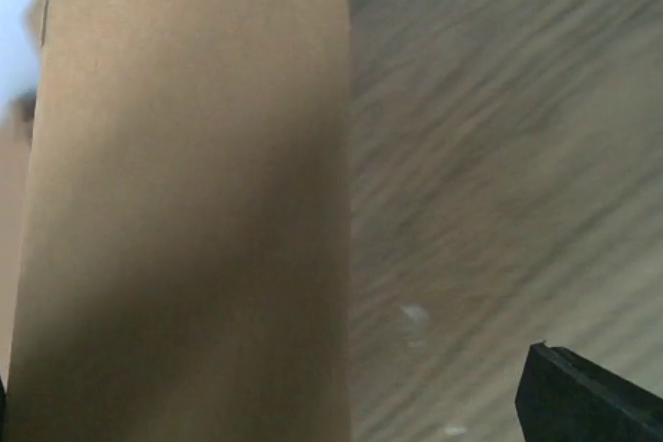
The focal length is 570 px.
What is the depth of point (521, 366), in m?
0.283
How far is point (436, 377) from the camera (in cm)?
30.8
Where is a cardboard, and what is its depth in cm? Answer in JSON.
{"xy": [177, 385], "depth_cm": 9.3}
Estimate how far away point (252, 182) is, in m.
0.101
